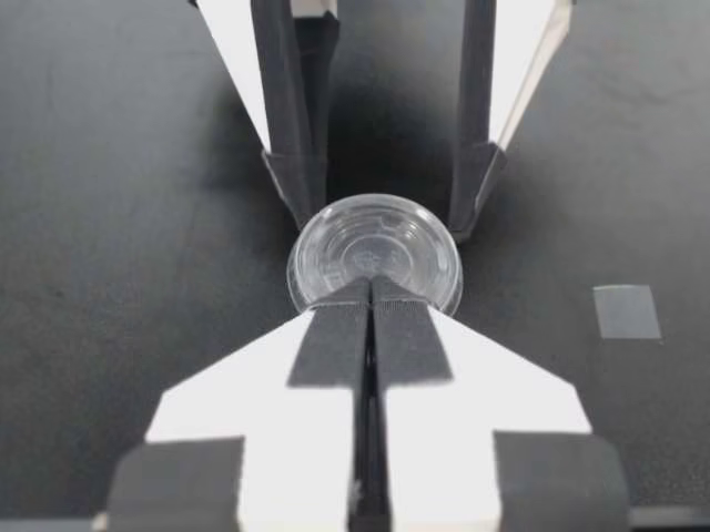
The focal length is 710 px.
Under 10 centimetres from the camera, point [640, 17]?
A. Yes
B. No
B
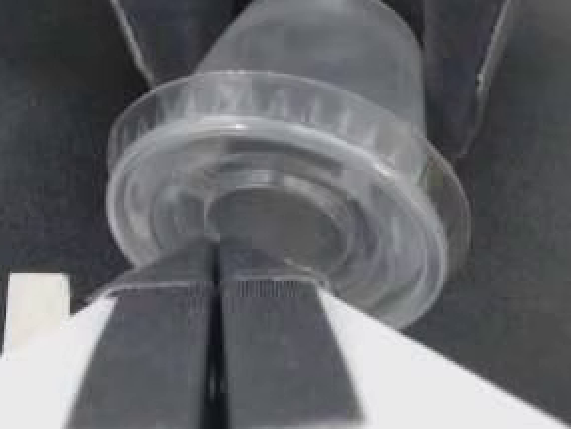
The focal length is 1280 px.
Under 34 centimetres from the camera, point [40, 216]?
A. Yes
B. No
A
